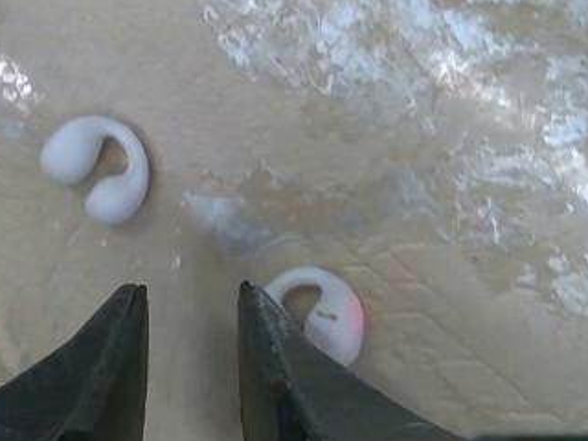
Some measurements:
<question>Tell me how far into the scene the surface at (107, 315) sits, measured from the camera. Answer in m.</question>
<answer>It's roughly 0.119 meters from the lens.</answer>
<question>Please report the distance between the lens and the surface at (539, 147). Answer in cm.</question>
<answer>Approximately 16.6 centimeters.</answer>
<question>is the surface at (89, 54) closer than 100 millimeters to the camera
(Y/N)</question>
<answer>N.</answer>
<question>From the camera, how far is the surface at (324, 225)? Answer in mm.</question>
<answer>174 millimeters or so.</answer>
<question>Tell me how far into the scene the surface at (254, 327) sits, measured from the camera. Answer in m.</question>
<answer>Around 0.117 meters.</answer>
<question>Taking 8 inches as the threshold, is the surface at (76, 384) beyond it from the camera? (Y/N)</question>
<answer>N.</answer>
